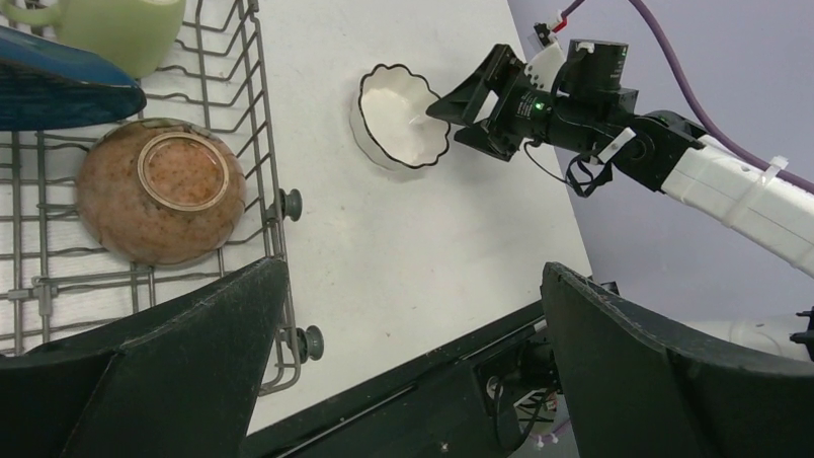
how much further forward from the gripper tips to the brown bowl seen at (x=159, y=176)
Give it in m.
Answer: approx. 0.151 m
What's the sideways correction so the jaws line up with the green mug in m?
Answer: left by 0.231 m
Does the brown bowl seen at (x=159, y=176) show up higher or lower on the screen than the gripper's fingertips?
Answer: higher
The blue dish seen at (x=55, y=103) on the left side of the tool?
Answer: yes
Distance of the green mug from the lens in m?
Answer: approx. 0.324 m
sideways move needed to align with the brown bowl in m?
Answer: left by 0.200 m
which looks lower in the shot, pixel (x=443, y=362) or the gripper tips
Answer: pixel (x=443, y=362)
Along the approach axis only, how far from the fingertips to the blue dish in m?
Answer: approx. 0.167 m
